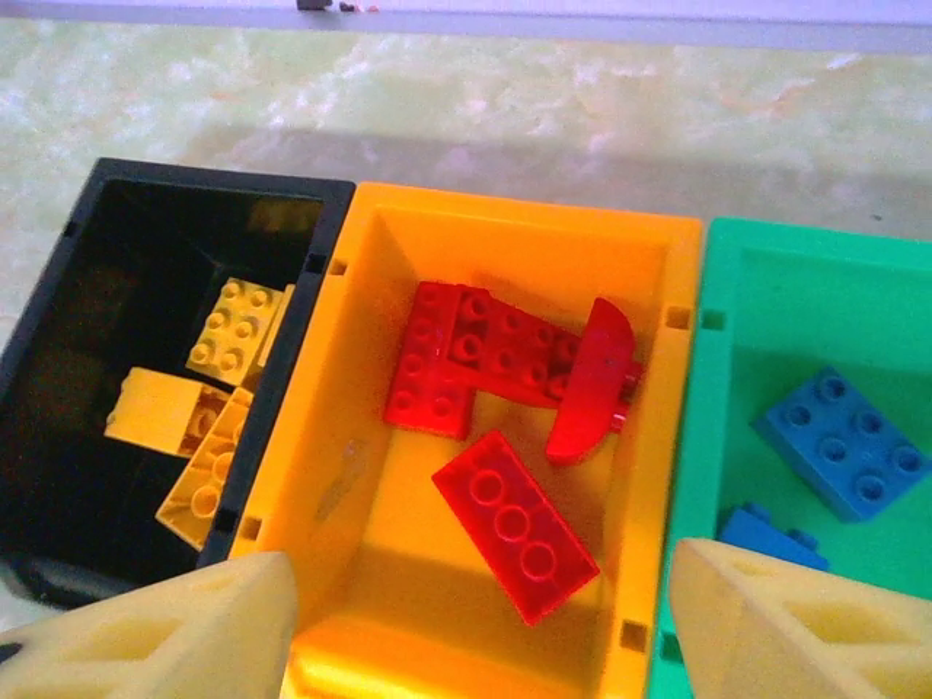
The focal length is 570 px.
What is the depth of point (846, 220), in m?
0.247
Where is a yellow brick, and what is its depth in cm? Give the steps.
Location: (224, 350)
Edge pixels: (212, 376), (257, 286)
Size in the image = √((257 - 212)² + (376 - 286)²) = 101 px
Physical size ≈ 4.6 cm
Distance from the camera = focal length · physical size / size in the image = 570 · 4.6 / 101 = 26.0 cm
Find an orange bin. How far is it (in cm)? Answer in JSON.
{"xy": [405, 612], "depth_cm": 22.5}
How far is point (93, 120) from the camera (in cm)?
36.0
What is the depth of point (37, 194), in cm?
34.9
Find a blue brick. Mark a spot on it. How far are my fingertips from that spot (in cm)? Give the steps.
Where the fingertips would meet: at (480, 572), depth ≈ 9.3 cm
Blue brick: at (842, 447), depth ≈ 19.6 cm
Forward = object depth - fingertip depth = 19.6 - 9.3 = 10.3 cm
Right of the fingertips ≈ 12.8 cm
Down from the fingertips ≈ -0.2 cm
Straight-line distance = √(forward² + right² + down²) = √(10.3² + 12.8² + (-0.2)²) = 16.4 cm
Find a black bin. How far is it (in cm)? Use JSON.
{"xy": [150, 246], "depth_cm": 25.6}
